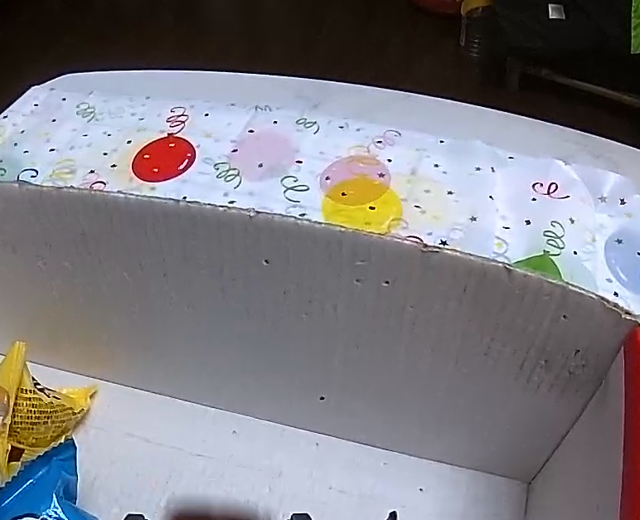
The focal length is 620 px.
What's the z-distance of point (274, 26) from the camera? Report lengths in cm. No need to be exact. 213 centimetres
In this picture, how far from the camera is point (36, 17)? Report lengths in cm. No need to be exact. 234 centimetres
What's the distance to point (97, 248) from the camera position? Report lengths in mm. 206 millimetres
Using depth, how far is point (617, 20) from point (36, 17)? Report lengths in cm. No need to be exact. 220 centimetres
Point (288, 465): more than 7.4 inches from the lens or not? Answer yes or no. yes
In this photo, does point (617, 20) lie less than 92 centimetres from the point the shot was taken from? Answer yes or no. no
